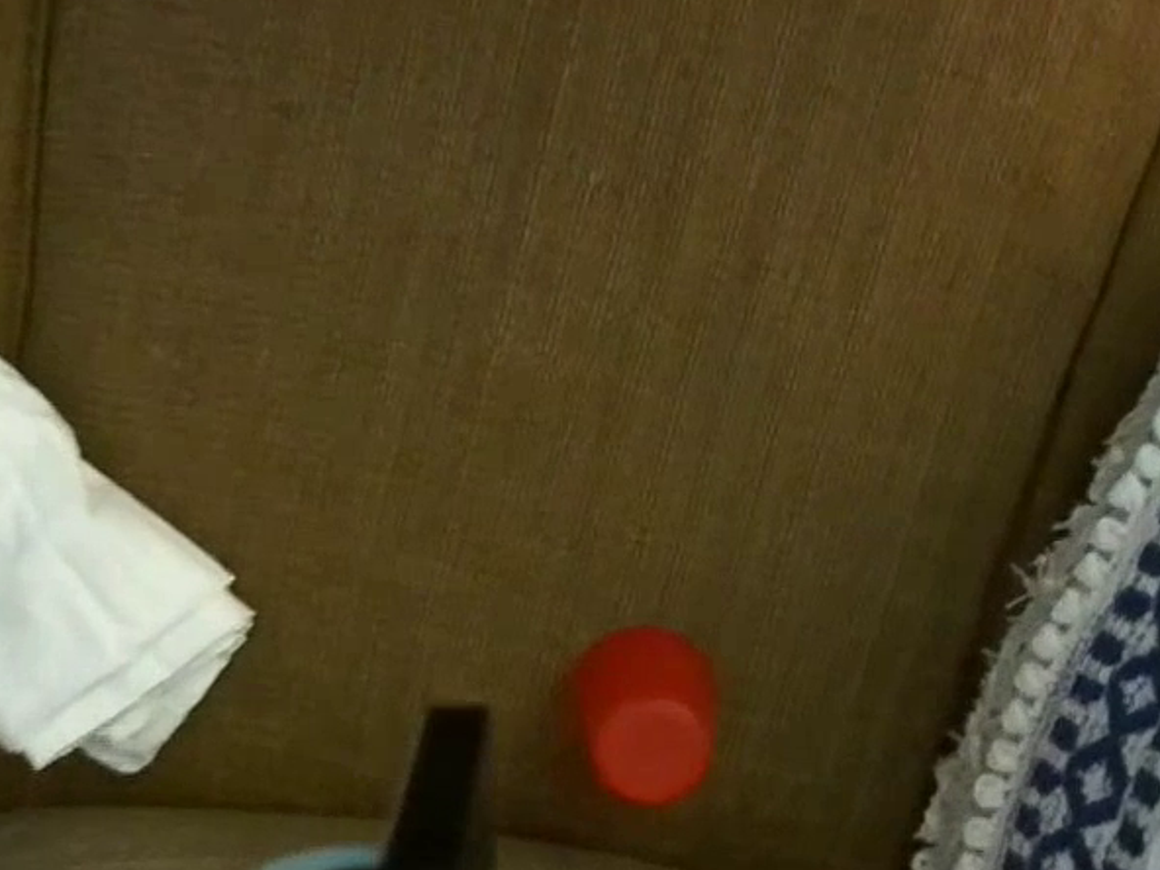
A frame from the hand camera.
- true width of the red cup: 6.6 centimetres
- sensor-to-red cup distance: 66.6 centimetres
